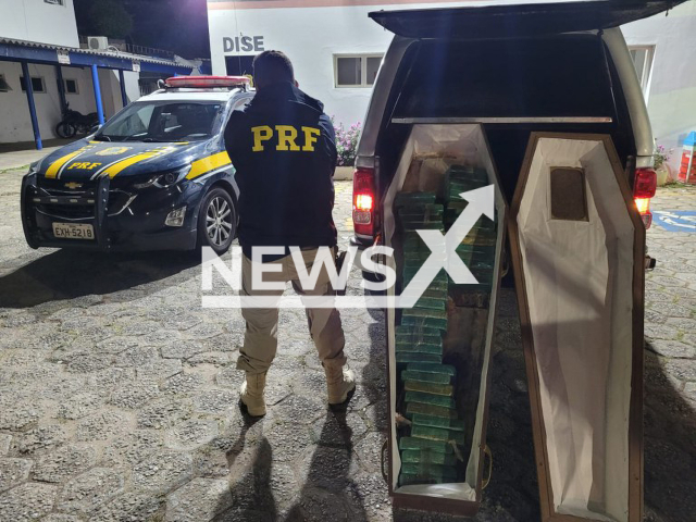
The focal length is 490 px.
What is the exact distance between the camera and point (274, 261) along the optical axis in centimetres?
247

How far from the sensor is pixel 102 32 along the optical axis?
31047 millimetres

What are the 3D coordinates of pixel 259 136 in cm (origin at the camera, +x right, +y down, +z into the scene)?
(-41, -58, 230)

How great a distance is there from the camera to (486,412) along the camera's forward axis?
2.01m

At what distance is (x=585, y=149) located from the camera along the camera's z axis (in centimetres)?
229

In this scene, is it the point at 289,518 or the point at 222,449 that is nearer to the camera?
the point at 289,518

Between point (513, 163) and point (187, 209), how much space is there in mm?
3119

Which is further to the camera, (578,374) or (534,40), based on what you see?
(534,40)

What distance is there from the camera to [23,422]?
2.72m

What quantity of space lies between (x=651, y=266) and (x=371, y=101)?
209 cm

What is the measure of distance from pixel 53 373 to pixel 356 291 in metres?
2.43

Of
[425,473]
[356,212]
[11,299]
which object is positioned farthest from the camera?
[11,299]

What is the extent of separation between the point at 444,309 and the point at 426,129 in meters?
1.24

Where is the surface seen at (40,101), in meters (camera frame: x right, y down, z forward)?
(-12.55, -6.51, 20.12)

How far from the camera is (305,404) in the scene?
2.88 m

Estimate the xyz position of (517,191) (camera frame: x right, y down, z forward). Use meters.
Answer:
(0.73, -0.30, 2.13)

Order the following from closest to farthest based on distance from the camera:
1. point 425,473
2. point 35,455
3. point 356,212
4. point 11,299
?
point 425,473 → point 35,455 → point 356,212 → point 11,299

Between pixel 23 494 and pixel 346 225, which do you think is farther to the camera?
pixel 346 225

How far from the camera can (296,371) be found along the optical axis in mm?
3230

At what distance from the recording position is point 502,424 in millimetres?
2668

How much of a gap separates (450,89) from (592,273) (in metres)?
1.68

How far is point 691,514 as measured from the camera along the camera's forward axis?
2068 mm

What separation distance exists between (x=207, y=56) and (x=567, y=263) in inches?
1707
